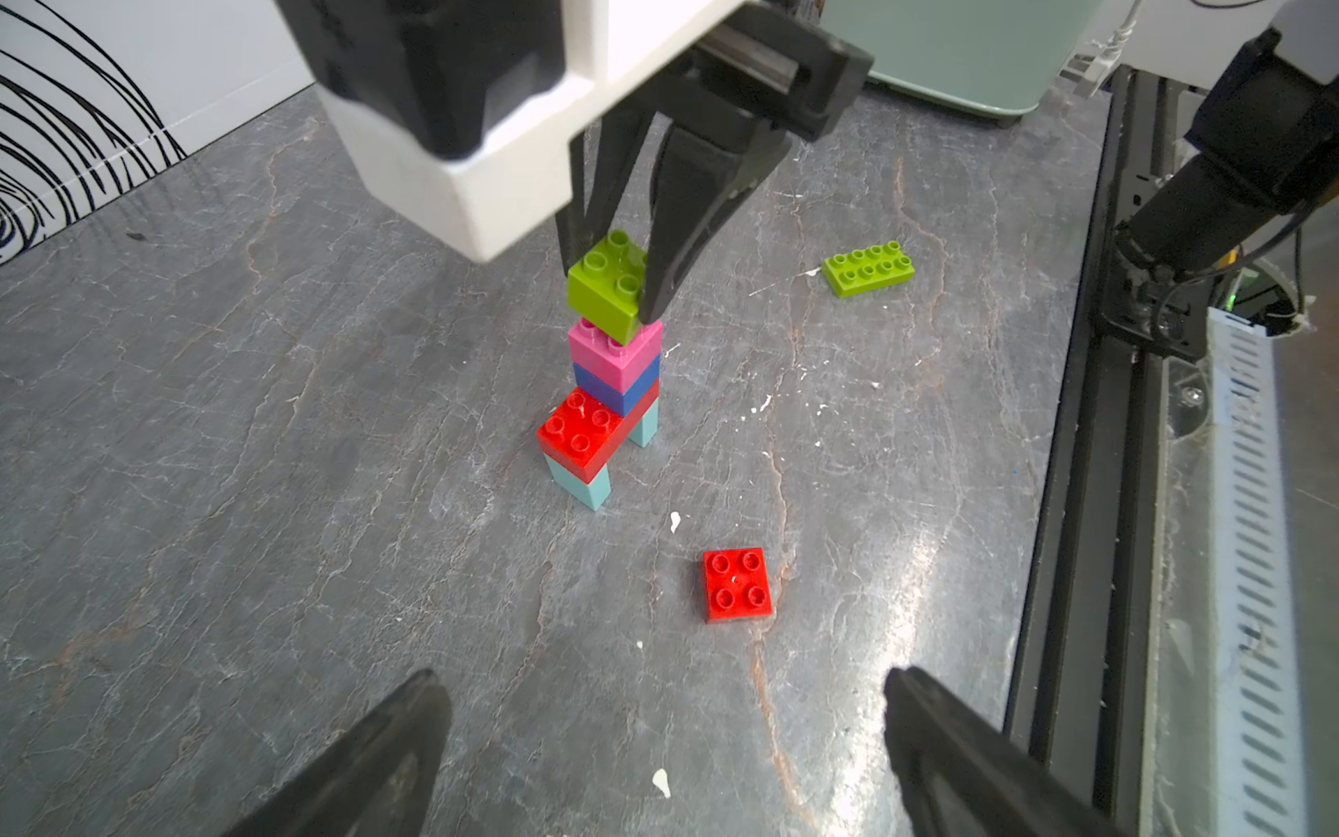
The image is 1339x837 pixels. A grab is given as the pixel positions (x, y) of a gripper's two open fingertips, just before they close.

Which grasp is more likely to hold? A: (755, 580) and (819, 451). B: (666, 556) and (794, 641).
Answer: B

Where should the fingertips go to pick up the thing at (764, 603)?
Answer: [[683, 592], [781, 582]]

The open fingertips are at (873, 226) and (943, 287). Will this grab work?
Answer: No

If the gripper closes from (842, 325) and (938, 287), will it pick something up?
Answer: No

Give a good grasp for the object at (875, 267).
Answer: [[854, 245], [888, 301]]

